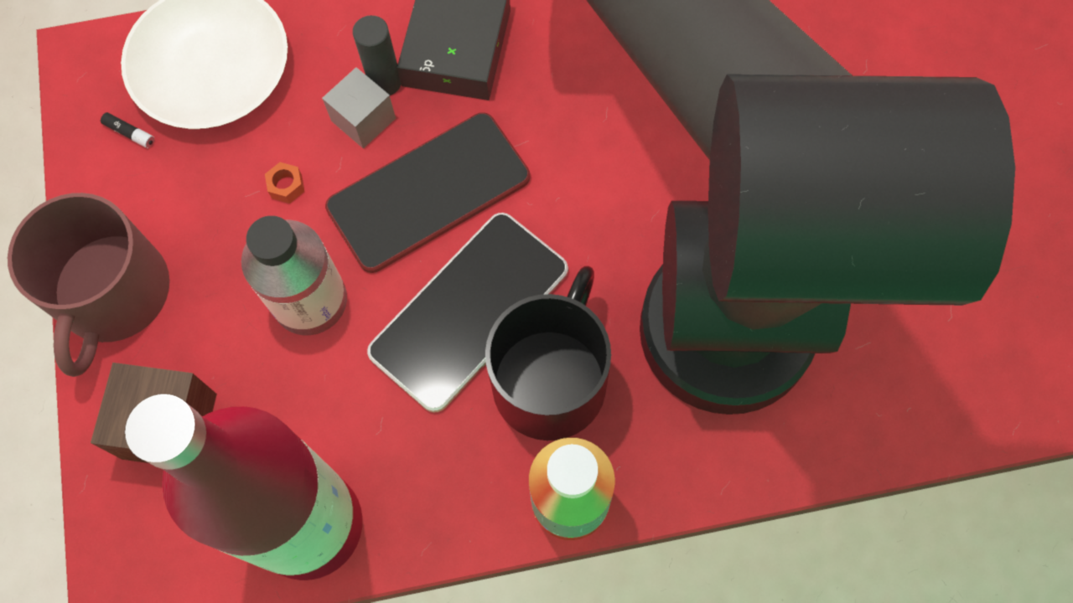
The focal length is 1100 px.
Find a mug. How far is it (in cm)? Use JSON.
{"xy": [81, 265], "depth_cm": 82.6}
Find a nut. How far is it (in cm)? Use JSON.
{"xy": [281, 173], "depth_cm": 84.4}
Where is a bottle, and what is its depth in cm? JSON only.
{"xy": [571, 488], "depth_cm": 65.0}
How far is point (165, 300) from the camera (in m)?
0.82
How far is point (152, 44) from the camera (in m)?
0.88
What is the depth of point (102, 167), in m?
0.86
